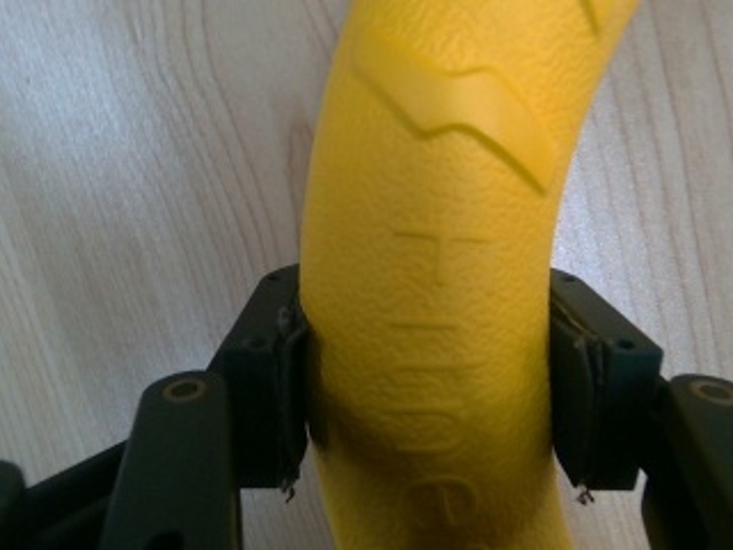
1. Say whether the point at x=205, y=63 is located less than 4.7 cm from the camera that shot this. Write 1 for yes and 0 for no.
0
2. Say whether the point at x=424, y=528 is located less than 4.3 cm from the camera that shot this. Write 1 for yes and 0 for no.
0
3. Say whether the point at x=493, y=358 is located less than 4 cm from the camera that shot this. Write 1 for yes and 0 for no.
0
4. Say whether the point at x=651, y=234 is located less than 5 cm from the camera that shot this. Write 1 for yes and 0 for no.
0
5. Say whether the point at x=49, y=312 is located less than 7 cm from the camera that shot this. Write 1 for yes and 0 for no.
0
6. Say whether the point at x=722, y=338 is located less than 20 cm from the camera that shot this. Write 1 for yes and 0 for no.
1
